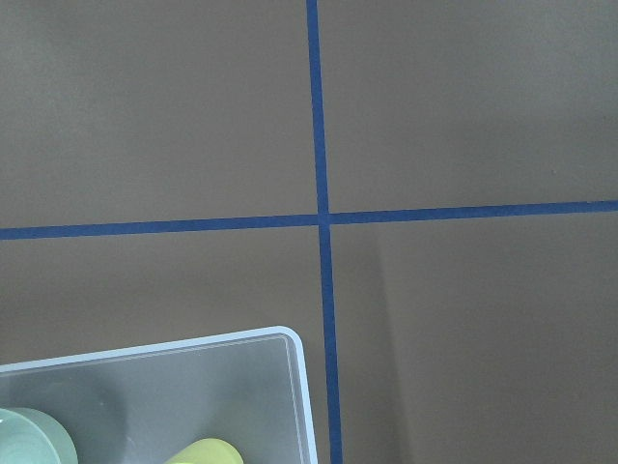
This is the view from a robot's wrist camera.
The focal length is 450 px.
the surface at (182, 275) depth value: 39 centimeters
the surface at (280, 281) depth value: 39 centimeters
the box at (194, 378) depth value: 38 centimeters
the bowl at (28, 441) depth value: 37 centimeters
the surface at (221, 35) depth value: 41 centimeters
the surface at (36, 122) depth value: 40 centimeters
